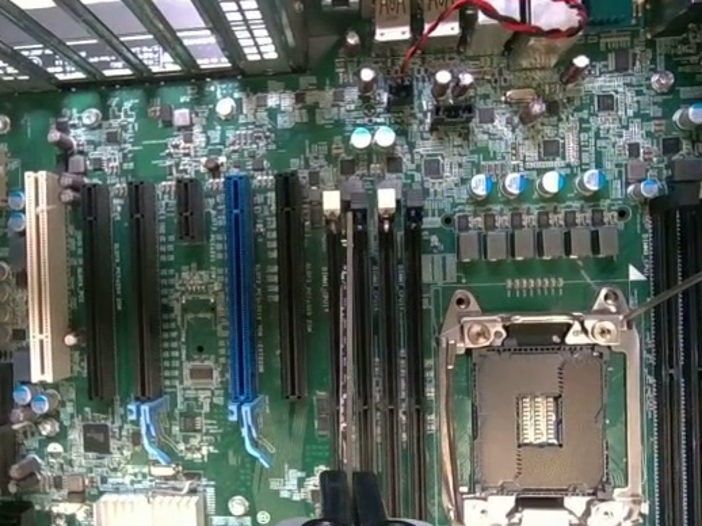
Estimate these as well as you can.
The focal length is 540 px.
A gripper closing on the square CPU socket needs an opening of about 1.9 inches.
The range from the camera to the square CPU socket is 8.2 inches.
